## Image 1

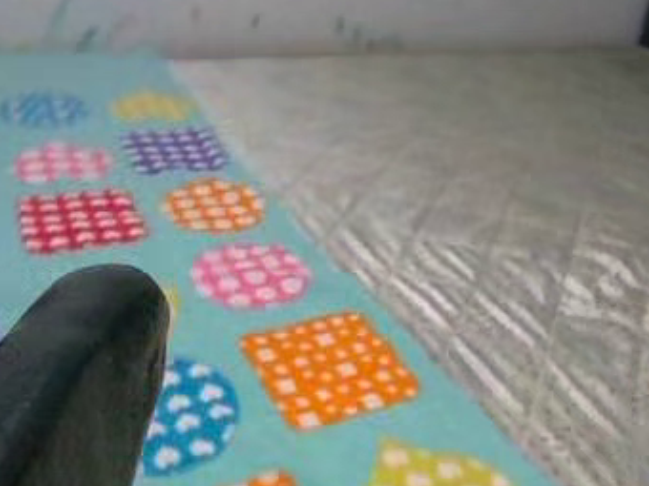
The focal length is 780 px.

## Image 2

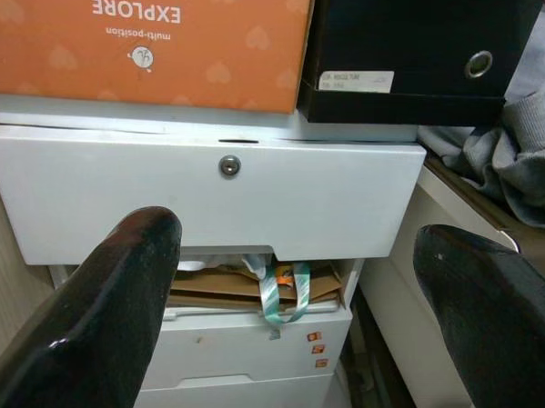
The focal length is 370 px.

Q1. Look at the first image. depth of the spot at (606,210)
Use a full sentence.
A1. The camera's distance to the spot at (606,210) comes out to 1.023 m.

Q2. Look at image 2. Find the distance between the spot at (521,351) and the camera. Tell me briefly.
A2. The spot at (521,351) is at a depth of 0.061 m.

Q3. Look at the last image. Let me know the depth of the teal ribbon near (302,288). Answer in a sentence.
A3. The range from the camera to the teal ribbon near (302,288) is 0.500 m.

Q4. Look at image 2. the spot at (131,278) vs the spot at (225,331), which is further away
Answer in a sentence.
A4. Looking at the spot at (131,278) and the spot at (225,331), the one further back is the spot at (225,331).

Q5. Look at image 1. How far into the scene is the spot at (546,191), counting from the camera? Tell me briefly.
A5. The depth of the spot at (546,191) is 1.056 m.

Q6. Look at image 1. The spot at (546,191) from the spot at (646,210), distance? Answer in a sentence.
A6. The spot at (546,191) and the spot at (646,210) are 0.135 m apart.

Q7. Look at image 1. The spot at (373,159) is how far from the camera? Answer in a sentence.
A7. In camera coordinates, the spot at (373,159) has a depth of 1.095 m.

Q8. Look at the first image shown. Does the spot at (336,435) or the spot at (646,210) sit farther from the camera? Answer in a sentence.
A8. Between the spot at (336,435) and the spot at (646,210), the greater distance from the camera belongs to the spot at (646,210).

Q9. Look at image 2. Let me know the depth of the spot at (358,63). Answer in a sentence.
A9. From where the picture was taken, the spot at (358,63) is about 0.317 m away.

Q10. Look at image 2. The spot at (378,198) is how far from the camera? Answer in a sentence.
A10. Relative to the camera, the spot at (378,198) sits at a depth of 0.412 m.

